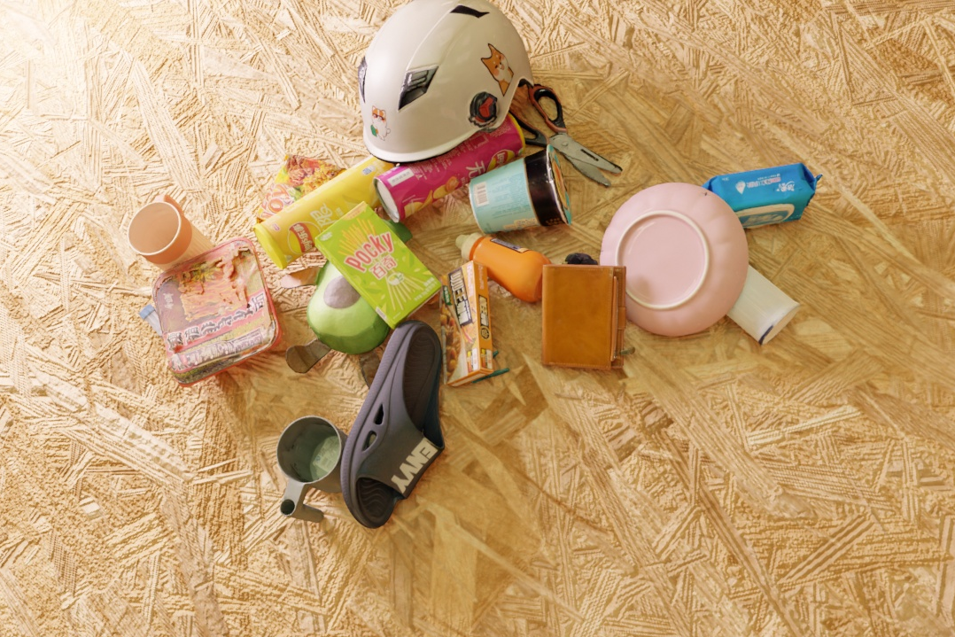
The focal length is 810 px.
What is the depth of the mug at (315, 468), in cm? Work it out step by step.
Edges: (314, 416), (303, 520)
Actual span ~ 13.2 cm
Apparent span = sqrt((314 - 303)**2 + (520 - 416)**2) = 105 px
Depth = focal length * actual span / apparent span = 810 * 13.2 / 105 = 101.8 cm
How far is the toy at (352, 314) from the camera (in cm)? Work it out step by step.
Edges: (405, 225), (295, 372)
Actual span ~ 24.9 cm
Apparent span = sqrt((405 - 295)**2 + (372 - 225)**2) = 184 px
Depth = focal length * actual span / apparent span = 810 * 24.9 / 184 = 109.6 cm
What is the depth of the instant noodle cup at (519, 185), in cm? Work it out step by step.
Edges: (471, 209), (564, 183)
Actual span ~ 13.1 cm
Apparent span = sqrt((564 - 471)**2 + (209 - 183)**2) = 97 px
Depth = focal length * actual span / apparent span = 810 * 13.1 / 97 = 109.4 cm
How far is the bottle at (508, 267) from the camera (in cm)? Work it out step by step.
Edges: (455, 244), (542, 273)
Actual span ~ 12.4 cm
Apparent span = sqrt((542 - 455)**2 + (273 - 244)**2) = 92 px
Depth = focal length * actual span / apparent span = 810 * 12.4 / 92 = 109.2 cm
